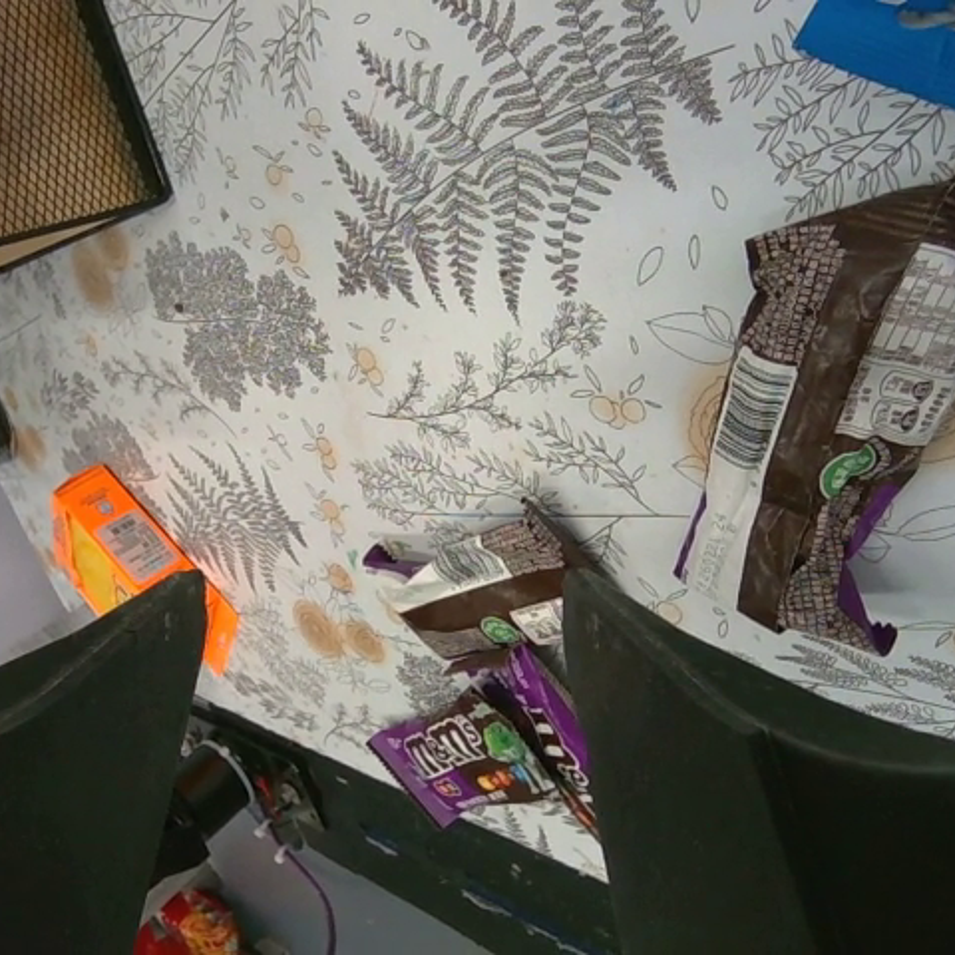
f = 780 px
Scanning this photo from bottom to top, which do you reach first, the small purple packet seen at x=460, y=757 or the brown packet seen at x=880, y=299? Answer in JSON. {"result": "the small purple packet"}
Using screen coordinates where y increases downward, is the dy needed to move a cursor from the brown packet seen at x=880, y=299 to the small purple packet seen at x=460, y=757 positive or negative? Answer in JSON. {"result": "positive"}
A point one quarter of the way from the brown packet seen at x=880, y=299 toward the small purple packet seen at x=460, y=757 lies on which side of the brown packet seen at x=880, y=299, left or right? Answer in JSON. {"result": "left"}
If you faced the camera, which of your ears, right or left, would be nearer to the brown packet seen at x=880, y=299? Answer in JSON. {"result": "left"}
